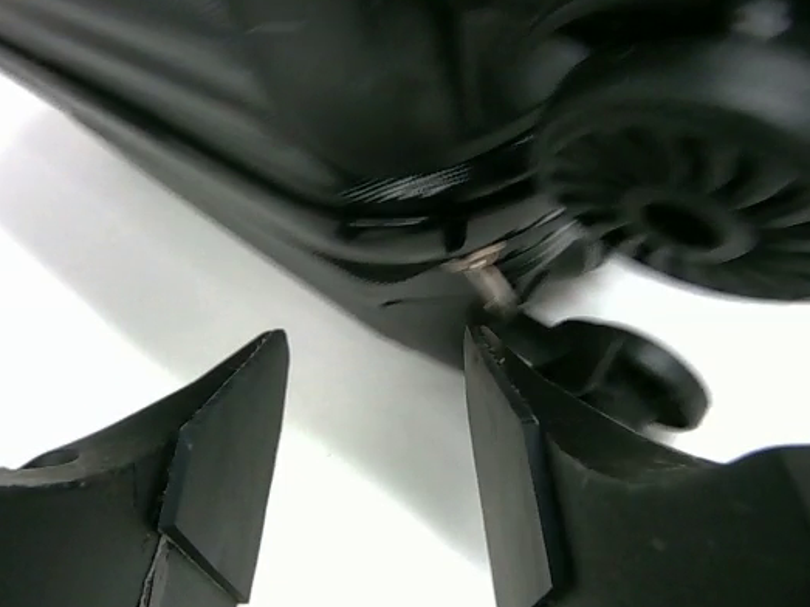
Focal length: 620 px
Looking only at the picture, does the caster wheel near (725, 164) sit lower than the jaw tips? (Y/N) N
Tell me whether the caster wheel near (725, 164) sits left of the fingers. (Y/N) N
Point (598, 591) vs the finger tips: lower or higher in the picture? lower
